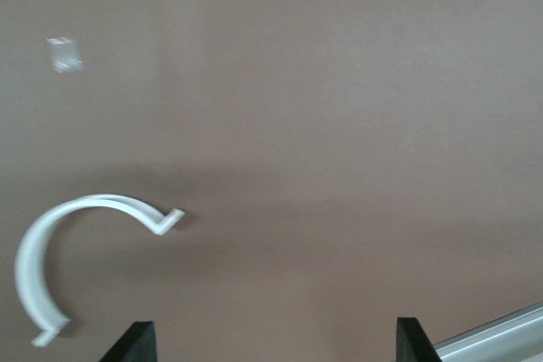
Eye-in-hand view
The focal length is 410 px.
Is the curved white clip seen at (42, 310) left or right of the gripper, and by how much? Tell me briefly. Close to 25.5cm to the left.
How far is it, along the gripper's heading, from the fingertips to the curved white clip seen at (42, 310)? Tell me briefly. 23.7cm forward.
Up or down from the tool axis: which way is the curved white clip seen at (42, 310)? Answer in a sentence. Move the gripper down.
